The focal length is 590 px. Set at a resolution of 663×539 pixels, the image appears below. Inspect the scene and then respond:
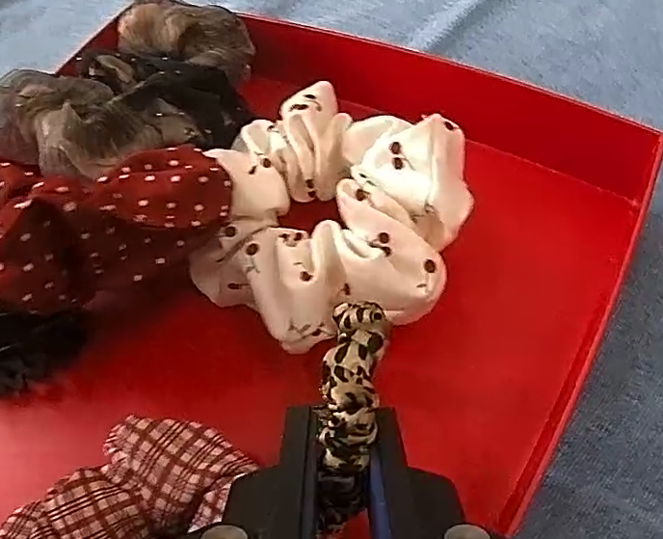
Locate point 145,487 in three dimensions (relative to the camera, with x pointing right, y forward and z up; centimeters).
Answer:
(-4.6, 13.4, -5.4)

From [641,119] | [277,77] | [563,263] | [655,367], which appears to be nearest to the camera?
[655,367]

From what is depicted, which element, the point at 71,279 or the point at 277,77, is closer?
the point at 71,279

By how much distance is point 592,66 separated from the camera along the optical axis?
0.224m

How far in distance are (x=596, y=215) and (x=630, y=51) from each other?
9.9cm

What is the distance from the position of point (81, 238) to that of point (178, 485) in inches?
2.80

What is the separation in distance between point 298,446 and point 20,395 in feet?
0.447

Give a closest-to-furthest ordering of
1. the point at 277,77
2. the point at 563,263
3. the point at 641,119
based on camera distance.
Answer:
the point at 563,263, the point at 641,119, the point at 277,77

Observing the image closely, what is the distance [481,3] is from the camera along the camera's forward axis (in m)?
0.257

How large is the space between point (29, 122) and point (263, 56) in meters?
0.098

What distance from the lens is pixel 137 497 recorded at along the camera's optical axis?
134mm

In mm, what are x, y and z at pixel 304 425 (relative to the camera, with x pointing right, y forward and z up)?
(-5, 107, -29)

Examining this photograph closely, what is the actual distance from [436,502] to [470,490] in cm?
6.3

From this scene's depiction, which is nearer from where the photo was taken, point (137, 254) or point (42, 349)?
point (137, 254)

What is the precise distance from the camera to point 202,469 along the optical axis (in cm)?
13.7

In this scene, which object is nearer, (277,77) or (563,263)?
(563,263)

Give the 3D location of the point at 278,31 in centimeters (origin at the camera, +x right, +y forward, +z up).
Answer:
(-2.1, 21.6, 9.2)

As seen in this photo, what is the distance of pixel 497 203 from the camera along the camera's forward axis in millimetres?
193

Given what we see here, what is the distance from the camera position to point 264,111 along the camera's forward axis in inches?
9.03

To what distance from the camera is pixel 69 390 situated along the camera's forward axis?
0.186 m

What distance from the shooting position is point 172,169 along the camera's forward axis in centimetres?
16.1

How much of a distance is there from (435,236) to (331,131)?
1.86 inches

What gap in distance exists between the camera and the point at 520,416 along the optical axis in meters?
0.155
